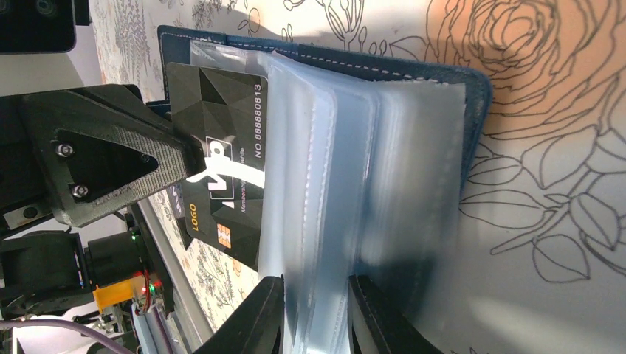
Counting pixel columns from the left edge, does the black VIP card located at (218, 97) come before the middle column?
Yes
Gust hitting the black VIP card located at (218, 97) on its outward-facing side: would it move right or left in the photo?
Right
